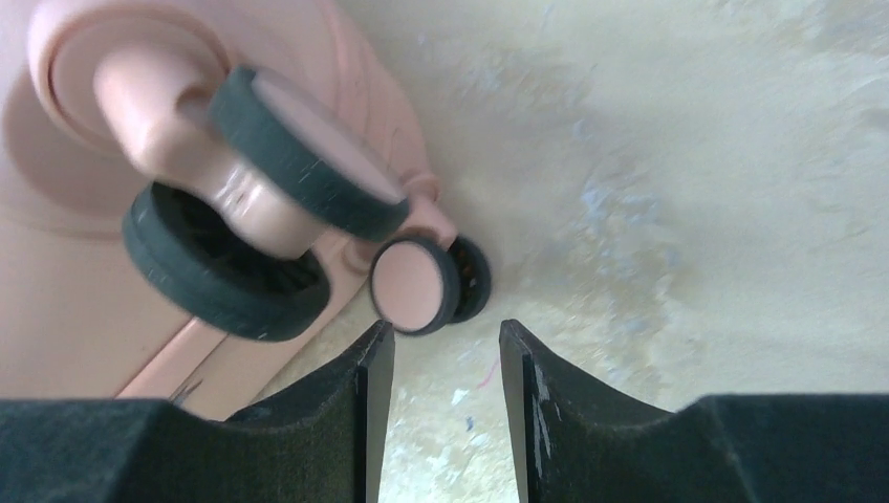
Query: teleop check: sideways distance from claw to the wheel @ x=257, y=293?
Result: 45 millimetres to the left
